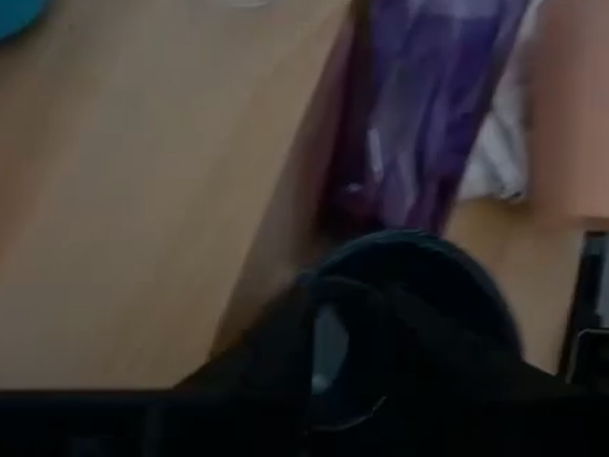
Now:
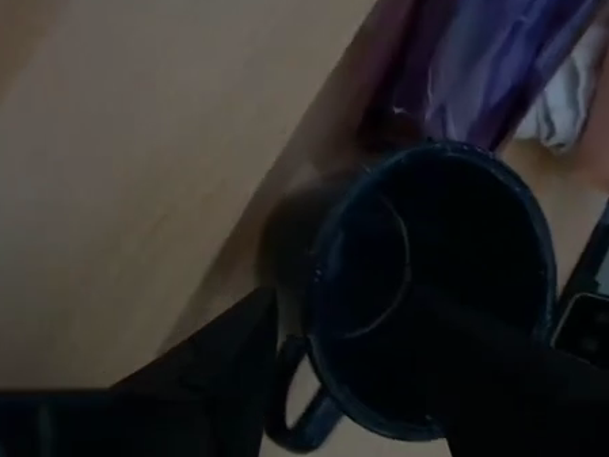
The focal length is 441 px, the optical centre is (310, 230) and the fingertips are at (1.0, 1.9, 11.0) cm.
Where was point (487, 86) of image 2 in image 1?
[417, 159]
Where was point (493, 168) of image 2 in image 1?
[437, 246]
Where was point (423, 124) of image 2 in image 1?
[371, 201]
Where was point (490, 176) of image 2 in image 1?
[436, 254]
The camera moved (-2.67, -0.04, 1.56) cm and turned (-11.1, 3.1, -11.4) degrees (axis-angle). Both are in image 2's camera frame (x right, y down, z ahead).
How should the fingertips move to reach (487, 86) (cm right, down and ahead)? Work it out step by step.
Match in image 1: (417, 159)
Lens distortion: small
Without the rotation = (417, 159) rotated by (11.1, -3.1, 11.4) degrees = (417, 91)
Shift in x = 417 - 487 = -70 px
Pixels from centre = 417 - 310 = 107 px
Depth = (focal length * move right - pixels from centre * move ahead) / shift = (441 * (-2.67) - 107 * 1.56) / (-70) = (-1177.47 - 166.92) / (-70) = -1344.39 / (-70) = 19.2 cm
Right of the camera = (x - centre x) * depth / focal length = (487 - 310) * 19.2 / 441 = 7.7 cm
Down from the camera = (y - centre y) * depth / focal length = (86 - 230) * 19.2 / 441 = -6.3 cm
From the fingertips = (right, down, depth) - fingertips = (7.7, -6.3, 19.2) - (1.0, 1.9, 11.0) = (6.7, -8.2, 8.2) cm
Is that point where the fingertips would close? no
